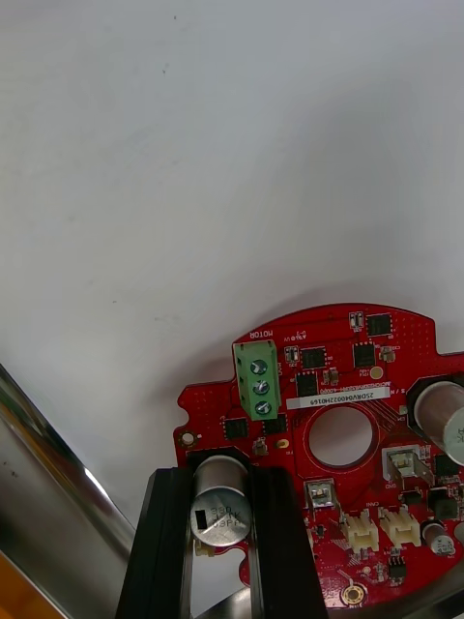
In camera coordinates, the spot at pixel x=115, y=353 has a depth of 11.5 cm.
The image puts the round red circuit board @ x=329, y=426 at a depth of 11.6 cm.
The distance from the camera to the spot at pixel x=391, y=361 is 10.8 cm.
The distance between the lens and the spot at pixel x=358, y=193 is 11.2 cm.
